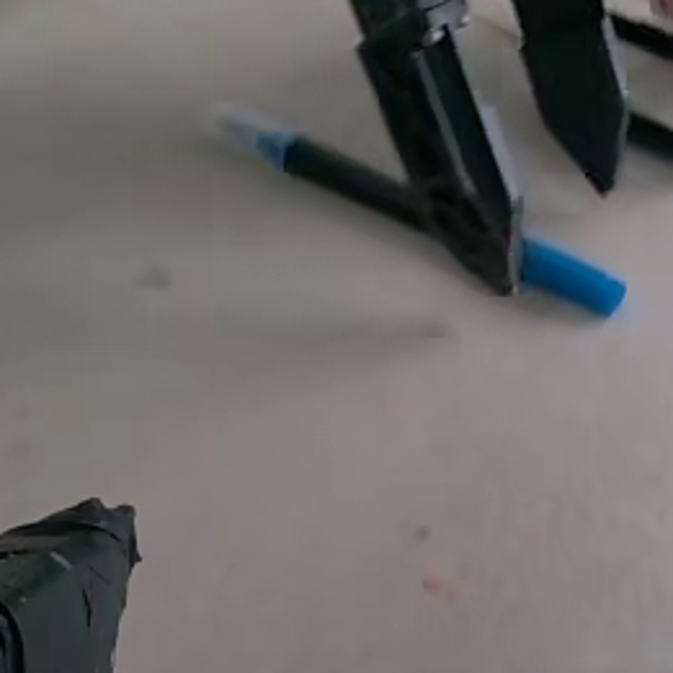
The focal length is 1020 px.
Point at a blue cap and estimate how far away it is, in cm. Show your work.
Pixel: (553, 269)
Edge pixels: (522, 258), (622, 301)
Apparent span = √((622 - 522)² + (301 - 258)²) = 109 px
True span ≈ 2.8 cm
Distance from the camera = focal length · true span / apparent span = 1020 · 2.8 / 109 = 26.2 cm
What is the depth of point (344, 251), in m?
0.267
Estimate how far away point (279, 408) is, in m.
0.227
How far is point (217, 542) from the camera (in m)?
0.201
